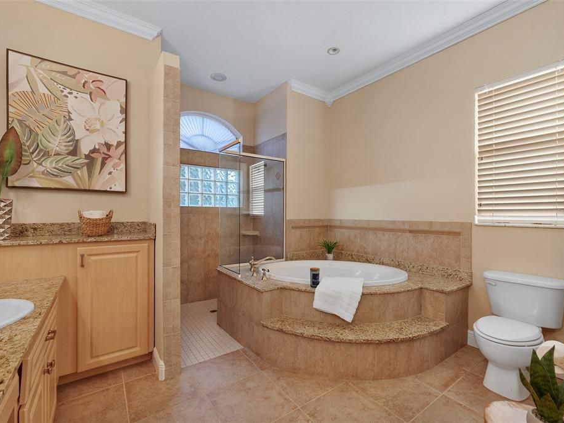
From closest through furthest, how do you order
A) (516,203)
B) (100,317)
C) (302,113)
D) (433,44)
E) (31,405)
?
(31,405)
(100,317)
(516,203)
(433,44)
(302,113)

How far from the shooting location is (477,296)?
2.46 m

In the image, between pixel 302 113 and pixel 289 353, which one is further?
pixel 302 113

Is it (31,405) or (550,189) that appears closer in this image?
(31,405)

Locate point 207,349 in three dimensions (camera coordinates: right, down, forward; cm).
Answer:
(-65, 120, 239)

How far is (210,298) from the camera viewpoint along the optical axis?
3.72 m

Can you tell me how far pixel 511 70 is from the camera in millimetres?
2272

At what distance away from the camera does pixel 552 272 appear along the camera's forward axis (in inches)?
80.5

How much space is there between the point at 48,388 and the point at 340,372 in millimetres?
1718

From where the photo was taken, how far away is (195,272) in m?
3.62

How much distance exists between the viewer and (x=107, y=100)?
222 cm

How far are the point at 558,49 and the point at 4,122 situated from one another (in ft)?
13.1

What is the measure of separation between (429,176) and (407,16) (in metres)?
1.42

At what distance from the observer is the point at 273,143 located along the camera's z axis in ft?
12.2

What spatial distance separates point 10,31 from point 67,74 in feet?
1.33

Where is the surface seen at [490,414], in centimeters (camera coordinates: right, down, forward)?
(69, 67, 93)

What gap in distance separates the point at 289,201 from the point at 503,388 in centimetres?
251

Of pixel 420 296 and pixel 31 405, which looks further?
pixel 420 296

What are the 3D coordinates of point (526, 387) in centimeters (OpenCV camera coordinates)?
(65, 47, 75)

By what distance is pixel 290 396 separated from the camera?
181 cm

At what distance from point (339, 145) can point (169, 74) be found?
7.80ft

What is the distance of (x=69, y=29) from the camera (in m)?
2.12

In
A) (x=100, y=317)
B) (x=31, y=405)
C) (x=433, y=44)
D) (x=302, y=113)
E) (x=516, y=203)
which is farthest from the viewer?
(x=302, y=113)
